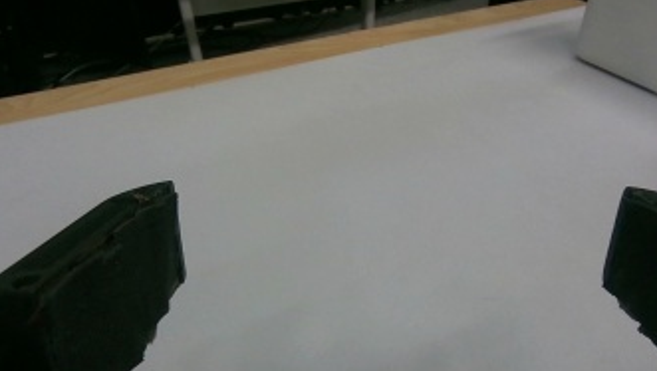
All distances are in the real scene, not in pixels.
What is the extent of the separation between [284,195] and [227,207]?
0.037 meters

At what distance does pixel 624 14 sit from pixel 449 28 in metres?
0.222

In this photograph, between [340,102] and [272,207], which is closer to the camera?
[272,207]

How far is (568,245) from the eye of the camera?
0.797ft

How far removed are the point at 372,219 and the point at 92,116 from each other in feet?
0.829

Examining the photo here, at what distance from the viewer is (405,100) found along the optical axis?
0.373 m

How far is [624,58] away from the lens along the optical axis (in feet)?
1.264

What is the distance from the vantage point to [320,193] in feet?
0.929

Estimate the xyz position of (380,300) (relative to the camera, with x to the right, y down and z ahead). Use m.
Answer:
(0.027, 0.059, 0.219)

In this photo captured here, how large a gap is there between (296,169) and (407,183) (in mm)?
77

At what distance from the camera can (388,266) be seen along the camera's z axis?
23.6 cm

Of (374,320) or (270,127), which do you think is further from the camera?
(270,127)

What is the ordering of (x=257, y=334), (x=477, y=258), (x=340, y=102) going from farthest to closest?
(x=340, y=102) > (x=477, y=258) > (x=257, y=334)

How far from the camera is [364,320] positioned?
0.211m

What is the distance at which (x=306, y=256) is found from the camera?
0.243 metres

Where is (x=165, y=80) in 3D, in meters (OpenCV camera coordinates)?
(-0.164, -0.106, 0.445)

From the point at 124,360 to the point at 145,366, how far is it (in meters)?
0.145

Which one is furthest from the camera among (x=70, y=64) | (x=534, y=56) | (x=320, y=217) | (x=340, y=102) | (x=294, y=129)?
(x=70, y=64)

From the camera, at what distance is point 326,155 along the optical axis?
1.031 ft

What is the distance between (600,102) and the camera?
36.6 cm

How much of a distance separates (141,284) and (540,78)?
0.421m

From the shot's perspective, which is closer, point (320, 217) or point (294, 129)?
point (320, 217)

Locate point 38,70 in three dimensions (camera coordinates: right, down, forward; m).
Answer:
(-1.130, -0.450, 1.742)
